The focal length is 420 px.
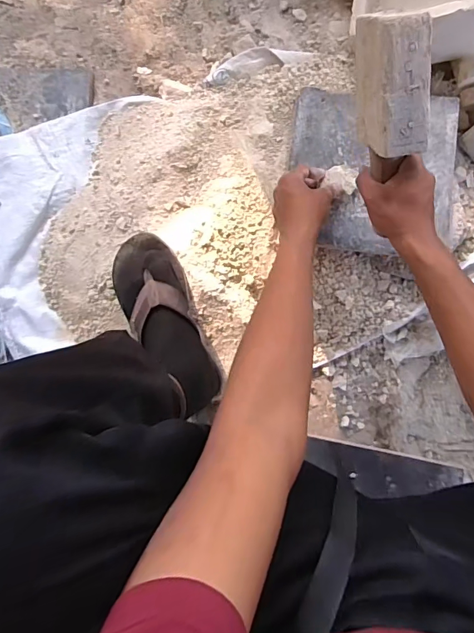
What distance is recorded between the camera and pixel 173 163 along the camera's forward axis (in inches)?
25.32

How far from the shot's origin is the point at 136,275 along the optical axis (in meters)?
0.615

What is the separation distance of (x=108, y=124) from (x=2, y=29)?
29.9 centimetres

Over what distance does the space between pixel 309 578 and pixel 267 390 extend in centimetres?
14.0

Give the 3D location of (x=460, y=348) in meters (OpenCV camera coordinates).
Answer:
(0.214, 0.023, 0.405)

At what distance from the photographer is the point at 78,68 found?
27.60 inches

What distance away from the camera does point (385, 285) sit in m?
0.637

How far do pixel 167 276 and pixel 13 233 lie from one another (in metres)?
0.299

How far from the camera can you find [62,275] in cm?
71.2

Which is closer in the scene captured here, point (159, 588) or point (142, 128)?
point (159, 588)

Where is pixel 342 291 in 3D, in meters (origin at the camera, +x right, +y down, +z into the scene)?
(0.161, -0.049, 0.635)

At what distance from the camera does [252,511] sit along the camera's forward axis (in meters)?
0.297

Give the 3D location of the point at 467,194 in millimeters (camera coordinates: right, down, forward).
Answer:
(371, -202, 628)

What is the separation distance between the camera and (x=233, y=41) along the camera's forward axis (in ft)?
2.111

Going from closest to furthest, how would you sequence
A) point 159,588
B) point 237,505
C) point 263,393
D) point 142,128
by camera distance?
1. point 159,588
2. point 237,505
3. point 263,393
4. point 142,128

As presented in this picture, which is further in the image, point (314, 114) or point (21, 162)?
point (21, 162)

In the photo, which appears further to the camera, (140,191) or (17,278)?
(17,278)

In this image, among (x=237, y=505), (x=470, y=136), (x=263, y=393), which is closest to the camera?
(x=237, y=505)

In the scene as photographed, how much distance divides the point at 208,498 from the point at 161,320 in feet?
1.121

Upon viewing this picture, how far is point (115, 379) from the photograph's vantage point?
36.6 centimetres

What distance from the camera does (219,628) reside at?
25.4 cm

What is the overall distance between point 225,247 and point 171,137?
204 mm

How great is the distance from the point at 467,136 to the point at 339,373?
423 millimetres
